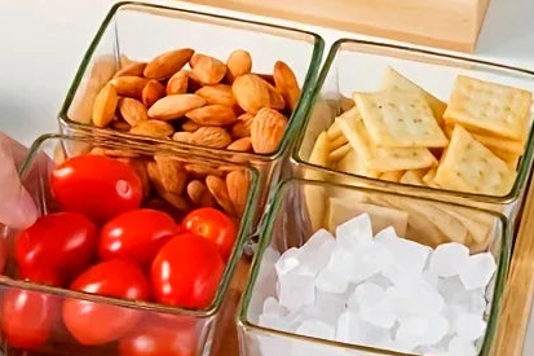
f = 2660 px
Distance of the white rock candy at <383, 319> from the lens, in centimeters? around 96.7 cm
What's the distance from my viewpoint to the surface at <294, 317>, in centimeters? around 97.7 cm
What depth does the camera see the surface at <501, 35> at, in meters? around 1.230 m
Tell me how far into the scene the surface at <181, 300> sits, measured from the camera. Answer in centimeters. around 97.4 cm
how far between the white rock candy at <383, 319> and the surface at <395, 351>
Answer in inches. around 1.0 in
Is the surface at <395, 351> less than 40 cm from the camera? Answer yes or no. no
